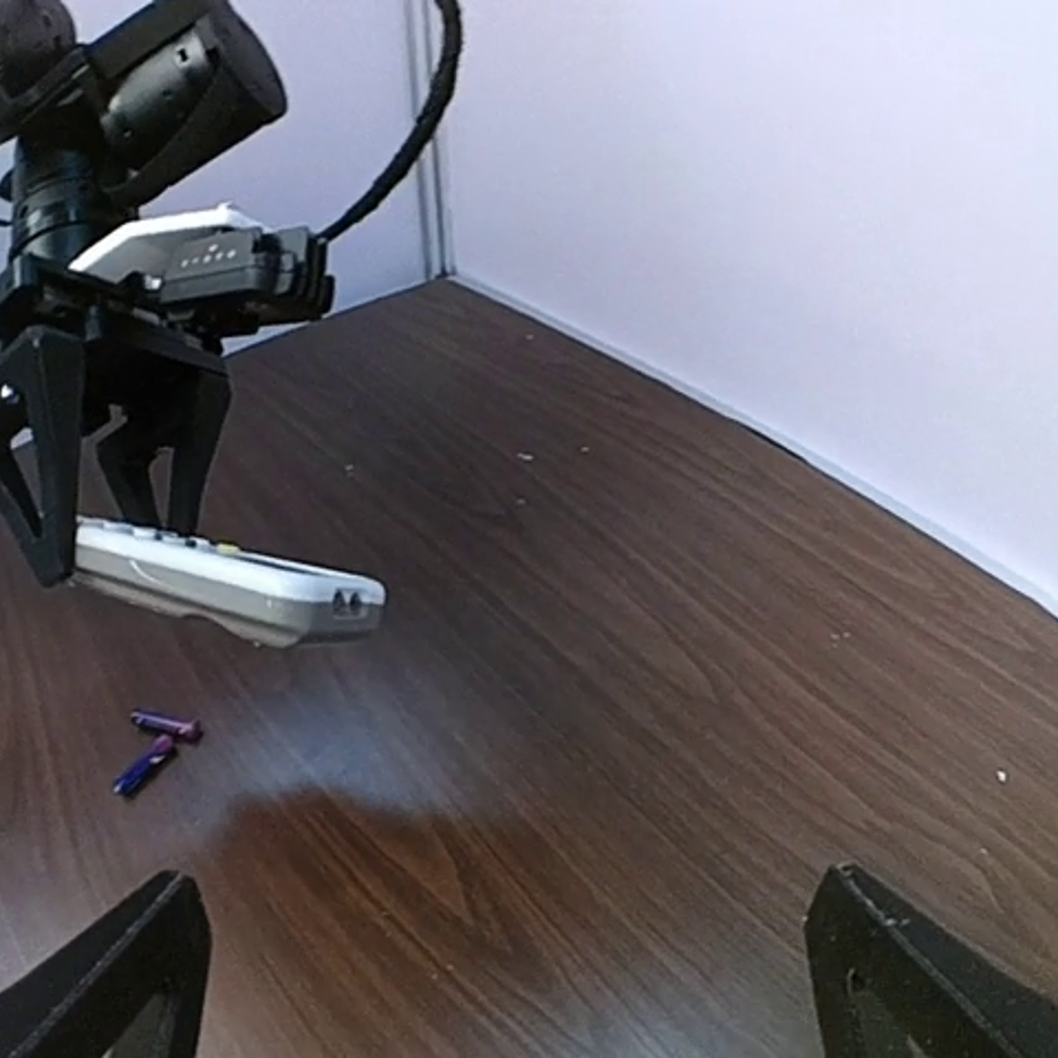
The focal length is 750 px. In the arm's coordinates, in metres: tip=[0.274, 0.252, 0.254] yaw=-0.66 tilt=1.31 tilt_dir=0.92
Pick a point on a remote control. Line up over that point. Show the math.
Remote control: at (270, 600)
Spot straight below the gripper: below the picture
Gap right in the picture ~ -0.059 m
Gap up in the picture ~ 0.089 m
Picture right, in the arm's axes = (cos(yaw), sin(yaw)) = (cos(-0.66), sin(-0.66)) = (0.790, -0.613)
Picture up, in the arm's axes = (-sin(yaw), cos(yaw)) = (0.613, 0.790)
Move = gap right * picture right + gap up * picture up = -0.059 * (0.790, -0.613) + 0.089 * (0.613, 0.790) = (0.008, 0.106) m
Goal = tip + move = (0.274, 0.252) + (0.008, 0.106) = (0.282, 0.358) m
Distance to move = sqrt(0.008**2 + 0.106**2) = 0.106 m
Already lined up (within 0.02 m)? 0.106 >= 0.02, so no
